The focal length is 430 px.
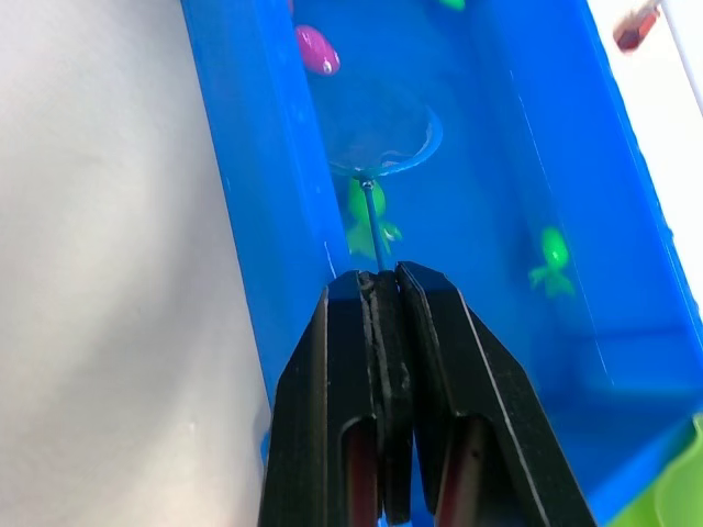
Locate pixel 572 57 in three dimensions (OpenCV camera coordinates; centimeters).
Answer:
(11.5, -10.5, 22.1)

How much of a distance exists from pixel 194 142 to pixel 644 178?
0.210 meters

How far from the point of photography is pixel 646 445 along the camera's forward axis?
0.540 feet

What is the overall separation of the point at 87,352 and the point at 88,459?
0.032 meters

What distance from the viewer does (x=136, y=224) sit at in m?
0.155

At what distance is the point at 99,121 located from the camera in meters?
0.158

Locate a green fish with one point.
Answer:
(363,215)

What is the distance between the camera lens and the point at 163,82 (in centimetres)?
17.4

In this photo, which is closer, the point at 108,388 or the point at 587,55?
the point at 108,388

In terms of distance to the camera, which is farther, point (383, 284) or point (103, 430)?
point (103, 430)

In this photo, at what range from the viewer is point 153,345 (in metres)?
0.147

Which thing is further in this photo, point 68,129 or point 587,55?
point 587,55

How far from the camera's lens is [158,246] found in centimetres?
15.6

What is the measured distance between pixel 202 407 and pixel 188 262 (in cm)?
5.2

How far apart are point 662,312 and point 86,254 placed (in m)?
0.252

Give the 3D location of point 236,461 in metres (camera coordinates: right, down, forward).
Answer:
(-0.040, 0.071, 0.151)

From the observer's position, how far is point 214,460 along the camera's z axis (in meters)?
0.147

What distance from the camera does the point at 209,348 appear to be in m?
0.155
